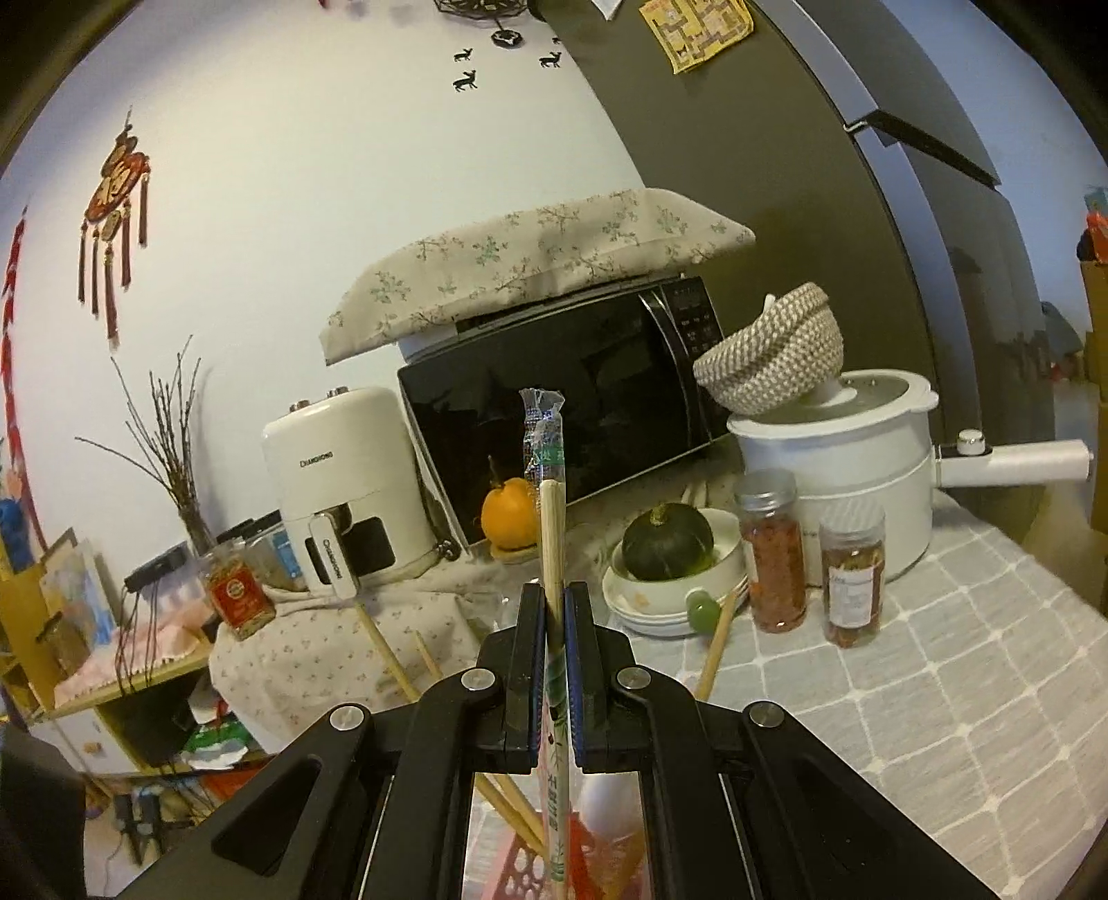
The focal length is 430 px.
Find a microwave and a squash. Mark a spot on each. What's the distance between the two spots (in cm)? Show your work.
Microwave: pixel (617, 351), depth ≈ 53.3 cm
Squash: pixel (671, 542), depth ≈ 41.7 cm
Difference in the image plane ≈ 23.5 cm
Depth difference = 53.3 - 41.7 = 11.6 cm
Straight-line distance = sqrt(difference in the image plane^2 + depth difference^2) = sqrt(23.5^2 + 11.6^2) = 26.2 cm
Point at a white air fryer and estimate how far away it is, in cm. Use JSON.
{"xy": [340, 457], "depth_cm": 53.2}
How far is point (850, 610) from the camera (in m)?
0.277
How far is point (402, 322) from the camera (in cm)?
43.0
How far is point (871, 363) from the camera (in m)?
0.498
